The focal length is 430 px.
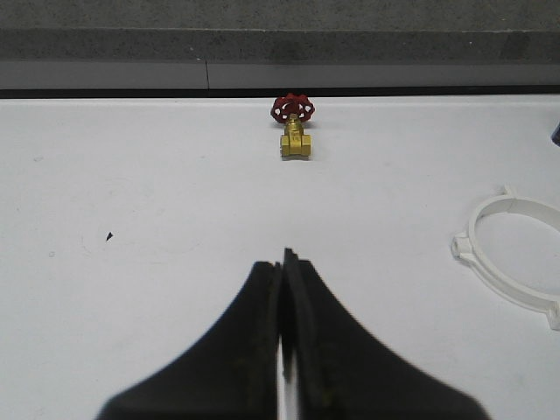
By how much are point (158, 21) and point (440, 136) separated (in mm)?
365

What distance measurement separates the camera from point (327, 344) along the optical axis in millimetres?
76

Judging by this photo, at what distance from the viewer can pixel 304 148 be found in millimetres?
485

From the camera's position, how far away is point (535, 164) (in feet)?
1.618

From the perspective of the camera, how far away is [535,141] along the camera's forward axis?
52.1 centimetres

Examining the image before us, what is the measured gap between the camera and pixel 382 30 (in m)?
0.508

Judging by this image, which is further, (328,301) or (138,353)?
(138,353)

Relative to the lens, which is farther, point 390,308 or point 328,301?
point 390,308

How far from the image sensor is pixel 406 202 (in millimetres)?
452

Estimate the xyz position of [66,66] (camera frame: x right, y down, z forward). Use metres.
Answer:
(-0.267, -0.154, 0.540)

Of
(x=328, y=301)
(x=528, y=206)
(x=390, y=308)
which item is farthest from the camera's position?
(x=528, y=206)

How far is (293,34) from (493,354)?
1.271 feet

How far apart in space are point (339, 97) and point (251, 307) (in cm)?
51.6

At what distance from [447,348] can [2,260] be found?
1.301 ft

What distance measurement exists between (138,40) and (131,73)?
2.18 inches

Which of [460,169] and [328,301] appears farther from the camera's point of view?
[460,169]

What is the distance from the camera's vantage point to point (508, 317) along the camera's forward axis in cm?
36.3

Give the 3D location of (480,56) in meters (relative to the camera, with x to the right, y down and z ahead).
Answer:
(0.252, -0.169, 0.544)

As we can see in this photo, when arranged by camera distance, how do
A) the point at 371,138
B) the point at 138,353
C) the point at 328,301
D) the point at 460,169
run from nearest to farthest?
1. the point at 328,301
2. the point at 138,353
3. the point at 460,169
4. the point at 371,138

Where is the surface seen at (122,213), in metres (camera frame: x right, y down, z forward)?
(-0.161, 0.023, 0.437)

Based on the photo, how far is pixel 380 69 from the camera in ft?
1.823

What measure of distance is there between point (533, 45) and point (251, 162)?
1.239 feet

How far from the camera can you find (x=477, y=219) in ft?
1.390
